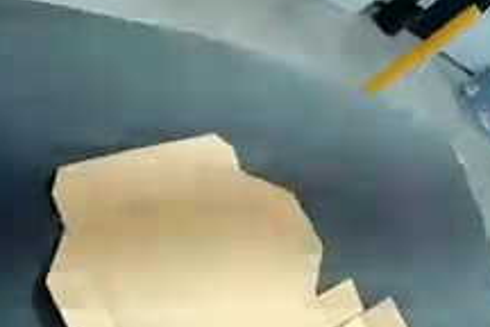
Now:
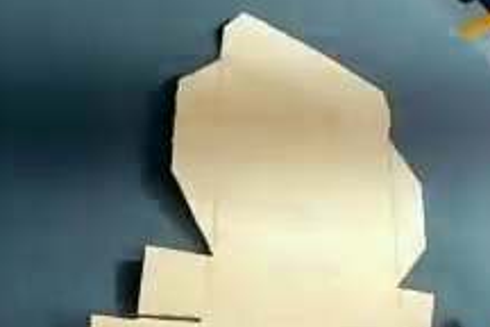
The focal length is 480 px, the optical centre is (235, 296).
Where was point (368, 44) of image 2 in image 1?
[270, 155]
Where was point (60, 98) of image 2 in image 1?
out of view
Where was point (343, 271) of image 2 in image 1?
out of view
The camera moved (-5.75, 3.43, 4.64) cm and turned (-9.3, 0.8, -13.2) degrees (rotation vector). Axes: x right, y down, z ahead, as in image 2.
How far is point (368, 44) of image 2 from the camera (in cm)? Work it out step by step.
In image 1: (270, 155)
Lens distortion: too large to triangulate
Depth by eye ≈ 40.4 cm
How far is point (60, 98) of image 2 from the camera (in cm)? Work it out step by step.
In image 1: out of view, so can't triangulate
Depth by eye ≈ 22.6 cm
